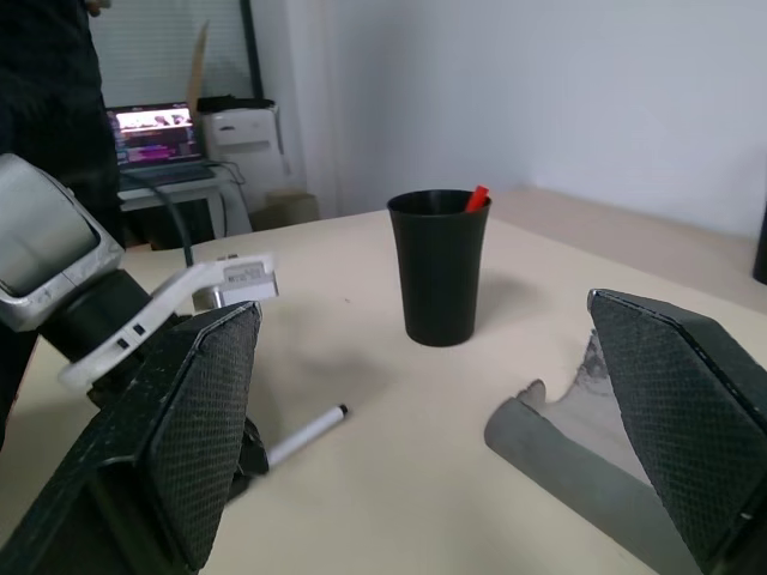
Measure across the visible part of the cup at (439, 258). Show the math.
Actual size ≈ 13.4 cm
Endpoints: (439, 189), (439, 346)
Size in pixels = 346 − 189 = 157 px
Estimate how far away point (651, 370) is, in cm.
7.9
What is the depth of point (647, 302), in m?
0.086
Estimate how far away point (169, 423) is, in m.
0.061
